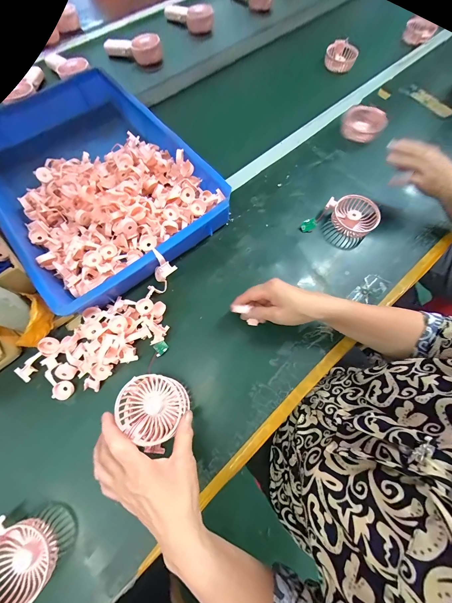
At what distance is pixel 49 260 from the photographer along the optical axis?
1.337ft

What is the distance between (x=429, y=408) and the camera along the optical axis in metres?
0.242

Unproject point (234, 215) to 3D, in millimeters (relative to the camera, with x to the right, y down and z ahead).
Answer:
(18, -185, 512)

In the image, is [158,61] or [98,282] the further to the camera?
[158,61]

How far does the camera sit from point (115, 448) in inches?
10.80

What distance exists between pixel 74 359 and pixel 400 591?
0.443m

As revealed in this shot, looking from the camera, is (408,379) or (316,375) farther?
(316,375)

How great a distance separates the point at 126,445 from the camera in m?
0.276

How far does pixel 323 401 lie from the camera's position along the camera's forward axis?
37.9 cm

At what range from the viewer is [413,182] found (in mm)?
442

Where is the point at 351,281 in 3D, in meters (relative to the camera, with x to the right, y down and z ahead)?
(0.247, -0.039, 0.470)

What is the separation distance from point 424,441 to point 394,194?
0.471 meters

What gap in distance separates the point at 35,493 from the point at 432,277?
105.0 cm

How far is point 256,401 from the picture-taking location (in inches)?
15.61

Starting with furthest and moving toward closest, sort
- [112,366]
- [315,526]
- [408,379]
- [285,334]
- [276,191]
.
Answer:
[276,191], [285,334], [112,366], [408,379], [315,526]

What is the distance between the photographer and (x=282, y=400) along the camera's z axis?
0.401 m

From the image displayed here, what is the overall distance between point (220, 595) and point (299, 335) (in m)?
0.338

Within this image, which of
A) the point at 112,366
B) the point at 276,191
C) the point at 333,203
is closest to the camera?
the point at 112,366

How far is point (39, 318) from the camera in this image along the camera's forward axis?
0.386m

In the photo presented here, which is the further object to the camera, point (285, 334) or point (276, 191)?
point (276, 191)

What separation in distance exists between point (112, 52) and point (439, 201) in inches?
38.63

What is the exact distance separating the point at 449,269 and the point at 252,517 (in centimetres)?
108.3

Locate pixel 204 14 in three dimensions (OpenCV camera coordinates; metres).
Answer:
(-0.065, -0.888, 0.739)
